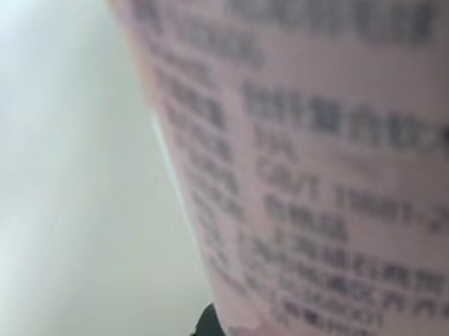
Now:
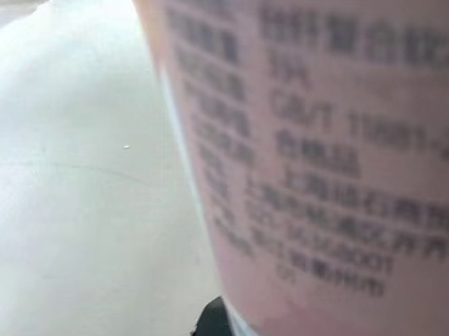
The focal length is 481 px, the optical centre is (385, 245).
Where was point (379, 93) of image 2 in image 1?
moved
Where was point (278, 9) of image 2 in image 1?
moved
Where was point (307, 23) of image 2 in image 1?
moved
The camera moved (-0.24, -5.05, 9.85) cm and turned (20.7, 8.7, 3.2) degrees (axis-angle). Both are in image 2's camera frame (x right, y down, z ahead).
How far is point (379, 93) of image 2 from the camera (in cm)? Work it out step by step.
Match in image 1: it moved, so can't triangulate
Estimated depth ~ 3.7 cm
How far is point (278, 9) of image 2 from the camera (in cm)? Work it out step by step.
Match in image 1: it moved, so can't triangulate
Estimated depth ~ 3.6 cm
